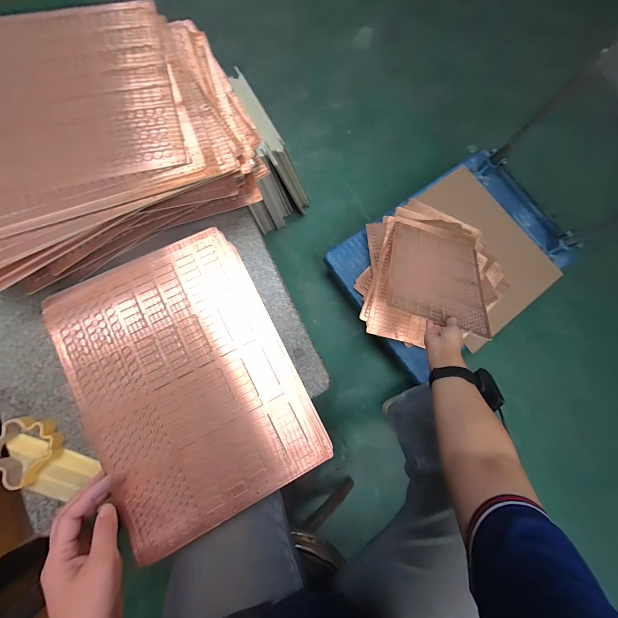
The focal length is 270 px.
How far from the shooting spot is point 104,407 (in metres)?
0.340

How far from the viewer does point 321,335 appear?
92.2 cm

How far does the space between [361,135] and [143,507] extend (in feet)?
3.921

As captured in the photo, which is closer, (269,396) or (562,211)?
(269,396)

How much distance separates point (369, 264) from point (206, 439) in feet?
2.019

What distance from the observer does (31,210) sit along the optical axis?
0.992 ft

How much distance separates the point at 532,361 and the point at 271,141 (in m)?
1.146

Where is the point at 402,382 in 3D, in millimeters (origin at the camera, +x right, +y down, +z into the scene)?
(313, 247, 917)

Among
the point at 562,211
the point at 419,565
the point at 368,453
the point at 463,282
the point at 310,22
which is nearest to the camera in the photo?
the point at 419,565

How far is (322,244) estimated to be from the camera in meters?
0.962

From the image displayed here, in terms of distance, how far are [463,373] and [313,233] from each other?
0.678 m

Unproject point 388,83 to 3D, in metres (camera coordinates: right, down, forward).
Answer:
(0.287, -0.819, 0.991)

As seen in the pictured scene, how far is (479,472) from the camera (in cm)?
31.2

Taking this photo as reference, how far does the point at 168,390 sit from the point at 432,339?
0.465 metres

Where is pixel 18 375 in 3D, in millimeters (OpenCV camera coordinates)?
(-394, 89, 371)

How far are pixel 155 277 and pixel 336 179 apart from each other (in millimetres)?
879

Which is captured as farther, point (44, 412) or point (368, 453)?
point (368, 453)

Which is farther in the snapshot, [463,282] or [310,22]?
[310,22]

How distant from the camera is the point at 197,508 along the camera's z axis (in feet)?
1.071

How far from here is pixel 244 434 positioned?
346 millimetres

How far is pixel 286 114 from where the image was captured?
3.379 feet

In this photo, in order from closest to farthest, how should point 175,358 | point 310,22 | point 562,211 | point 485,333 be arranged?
point 175,358 → point 485,333 → point 562,211 → point 310,22

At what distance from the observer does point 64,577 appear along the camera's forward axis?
24.8 centimetres
